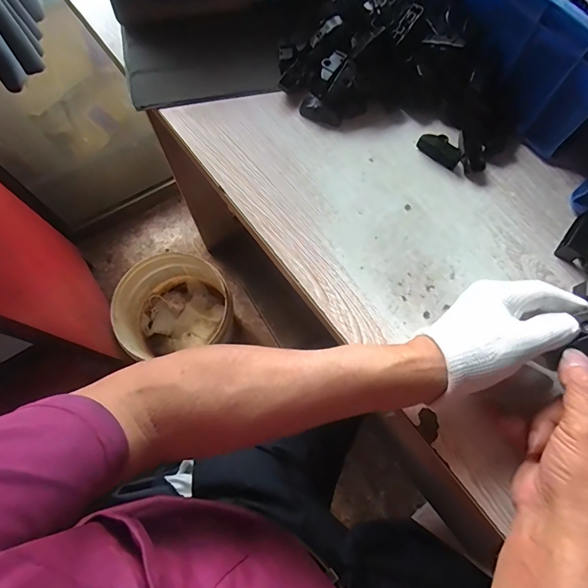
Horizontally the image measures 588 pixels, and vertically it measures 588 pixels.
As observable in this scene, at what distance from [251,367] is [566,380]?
227 millimetres

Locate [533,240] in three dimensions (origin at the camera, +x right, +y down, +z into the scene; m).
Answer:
(0.239, -0.053, 0.403)

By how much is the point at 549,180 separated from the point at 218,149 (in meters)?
0.351

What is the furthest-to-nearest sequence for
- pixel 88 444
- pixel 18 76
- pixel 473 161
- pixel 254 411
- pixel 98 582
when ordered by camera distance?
pixel 18 76 → pixel 473 161 → pixel 254 411 → pixel 88 444 → pixel 98 582

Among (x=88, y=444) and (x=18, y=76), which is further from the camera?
(x=18, y=76)

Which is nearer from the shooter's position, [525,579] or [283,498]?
[525,579]

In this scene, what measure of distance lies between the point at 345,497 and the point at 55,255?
3.217 feet

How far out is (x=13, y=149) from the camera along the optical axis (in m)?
1.042

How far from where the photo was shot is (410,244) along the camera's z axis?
15.75 inches

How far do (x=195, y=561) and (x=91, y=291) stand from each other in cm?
99.6

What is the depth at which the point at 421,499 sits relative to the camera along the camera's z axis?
102.4 centimetres

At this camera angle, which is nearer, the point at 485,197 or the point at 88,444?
the point at 88,444

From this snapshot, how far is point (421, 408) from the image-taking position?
13.85 inches

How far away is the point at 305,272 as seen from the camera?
0.390m

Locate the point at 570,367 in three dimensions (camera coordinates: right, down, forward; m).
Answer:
(0.199, 0.053, 0.290)

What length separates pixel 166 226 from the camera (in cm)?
123.8

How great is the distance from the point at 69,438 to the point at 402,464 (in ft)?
3.109

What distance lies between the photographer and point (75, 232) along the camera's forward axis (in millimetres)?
1139

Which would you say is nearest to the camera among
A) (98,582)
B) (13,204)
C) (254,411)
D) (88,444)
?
(98,582)

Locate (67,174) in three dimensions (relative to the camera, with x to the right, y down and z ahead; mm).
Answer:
(-668, -354, 1193)

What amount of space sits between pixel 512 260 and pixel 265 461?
34.7 centimetres

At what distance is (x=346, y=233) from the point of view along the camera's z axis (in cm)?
40.3

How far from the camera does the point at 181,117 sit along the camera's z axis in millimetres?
439
